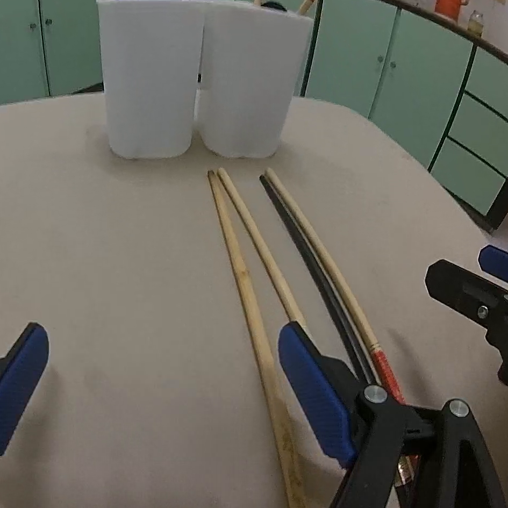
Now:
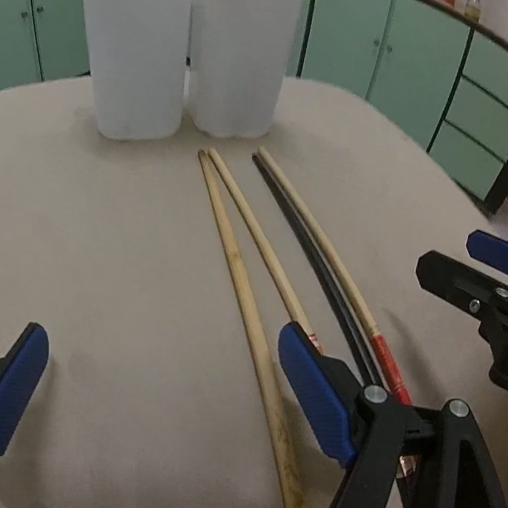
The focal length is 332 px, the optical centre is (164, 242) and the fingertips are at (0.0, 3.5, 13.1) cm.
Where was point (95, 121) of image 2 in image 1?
[107, 140]
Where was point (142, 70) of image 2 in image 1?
[155, 91]
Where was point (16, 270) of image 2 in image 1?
[24, 280]
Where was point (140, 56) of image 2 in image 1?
[153, 78]
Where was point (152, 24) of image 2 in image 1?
[166, 47]
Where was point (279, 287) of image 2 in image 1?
[283, 302]
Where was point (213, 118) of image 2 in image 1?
[222, 139]
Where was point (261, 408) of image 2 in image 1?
[266, 417]
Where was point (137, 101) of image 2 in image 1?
[149, 121]
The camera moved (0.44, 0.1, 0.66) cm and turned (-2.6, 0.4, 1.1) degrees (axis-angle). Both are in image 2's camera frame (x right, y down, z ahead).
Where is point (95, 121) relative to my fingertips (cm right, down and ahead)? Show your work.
In image 1: (107, 140)
Lens distortion: small
Without the rotation = (107, 140) rotated by (2.6, -0.4, -1.1) degrees = (102, 124)
Disparity in x = 102 - 95 = 7 px, too small to triangulate
Depth ≈ 26.2 cm
Right of the camera ≈ -5.7 cm
Down from the camera ≈ -10.2 cm
From the fingertips = (right, down, depth) - fingertips = (-5.7, -10.2, 26.2) - (0.0, 3.5, 13.1) = (-5.7, -13.7, 13.1) cm
Between the fingers? no
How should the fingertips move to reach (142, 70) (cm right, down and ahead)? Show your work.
In image 1: (155, 91)
Lens distortion: too large to triangulate
Depth ≈ 19.8 cm
Right of the camera ≈ -1.4 cm
Down from the camera ≈ -11.4 cm
From the fingertips = (right, down, depth) - fingertips = (-1.4, -11.4, 19.8) - (0.0, 3.5, 13.1) = (-1.4, -14.9, 6.7) cm
Between the fingers? no
